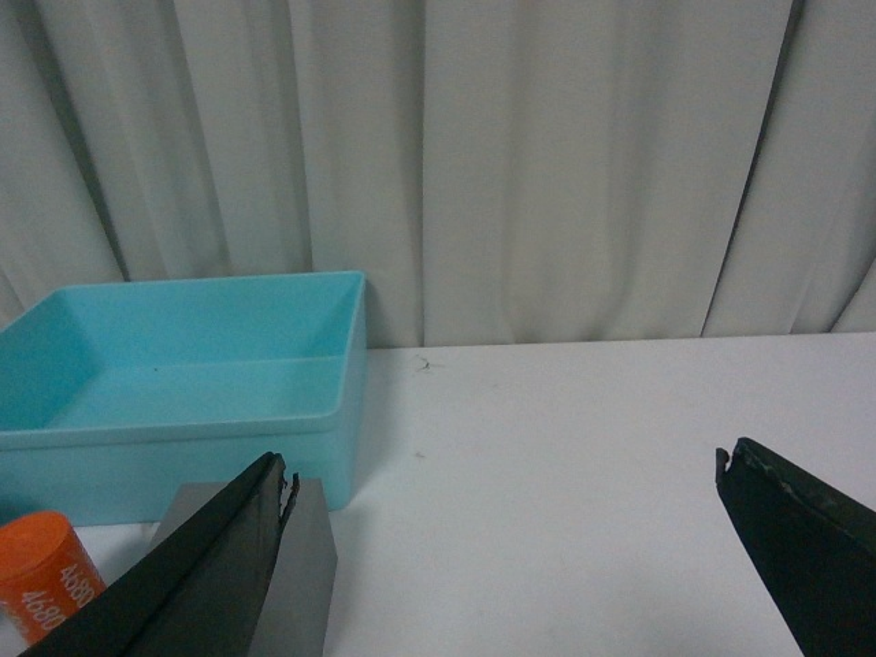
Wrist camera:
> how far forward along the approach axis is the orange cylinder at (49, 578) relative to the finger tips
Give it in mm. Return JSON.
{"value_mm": 119}
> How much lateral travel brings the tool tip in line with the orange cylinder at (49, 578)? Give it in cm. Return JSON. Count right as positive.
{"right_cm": -22.8}
